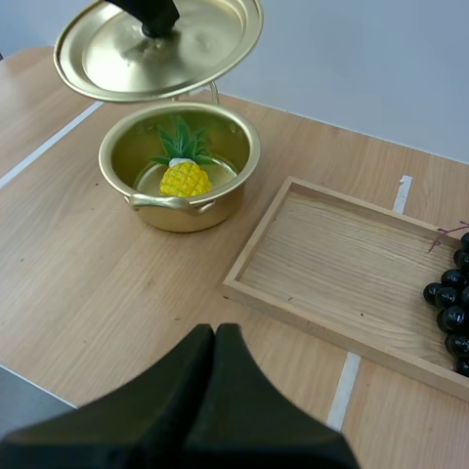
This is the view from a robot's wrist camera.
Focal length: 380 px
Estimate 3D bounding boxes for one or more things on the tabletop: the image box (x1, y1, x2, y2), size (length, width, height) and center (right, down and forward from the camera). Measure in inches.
1. gold metal pot: [99, 102, 260, 233], [6.4, 6.2, 3.6], [-2.2, -2.9, 16.4] in

